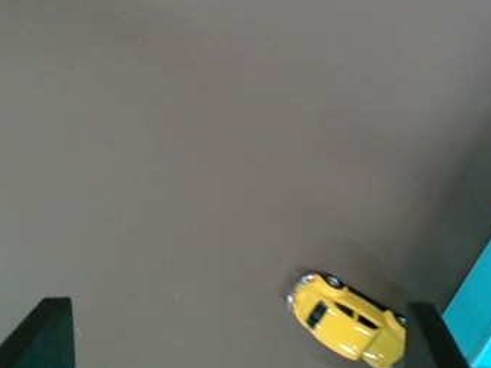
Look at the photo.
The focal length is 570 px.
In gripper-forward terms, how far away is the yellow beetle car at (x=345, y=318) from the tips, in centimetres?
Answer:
Around 27.8 cm to go.
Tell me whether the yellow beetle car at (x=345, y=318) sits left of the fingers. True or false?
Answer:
False
